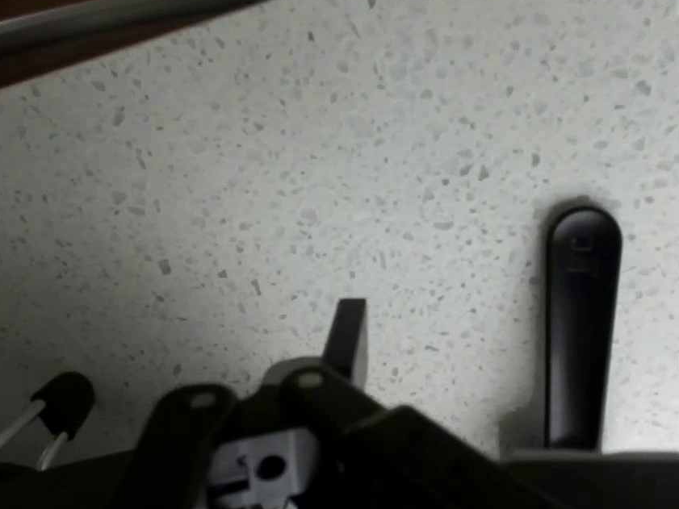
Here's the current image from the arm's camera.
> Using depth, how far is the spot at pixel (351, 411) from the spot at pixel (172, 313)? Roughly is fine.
135 mm.
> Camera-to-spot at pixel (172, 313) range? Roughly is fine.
223 mm.
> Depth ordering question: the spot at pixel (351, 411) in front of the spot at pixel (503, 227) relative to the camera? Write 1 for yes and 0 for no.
1
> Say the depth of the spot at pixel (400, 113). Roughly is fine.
183 mm.
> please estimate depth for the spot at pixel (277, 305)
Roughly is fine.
214 mm.
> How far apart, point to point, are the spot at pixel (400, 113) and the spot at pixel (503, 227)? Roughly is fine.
50 mm.
